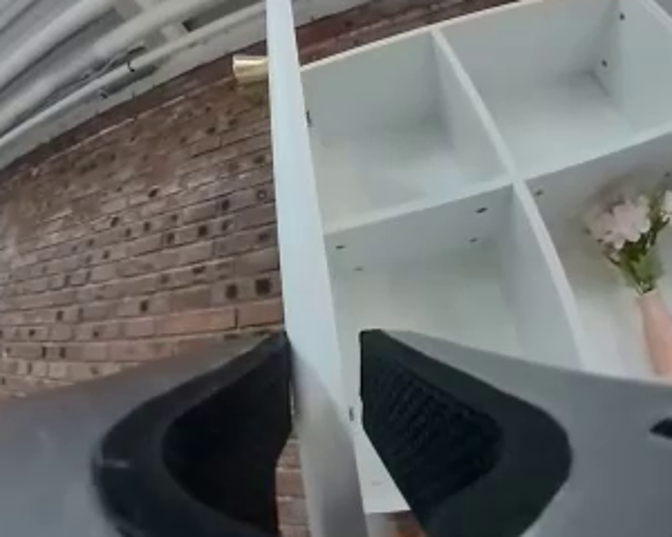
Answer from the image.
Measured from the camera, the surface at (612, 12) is 43.0 cm away.
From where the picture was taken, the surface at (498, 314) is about 56.0 cm away.
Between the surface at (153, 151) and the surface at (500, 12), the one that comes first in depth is the surface at (500, 12).
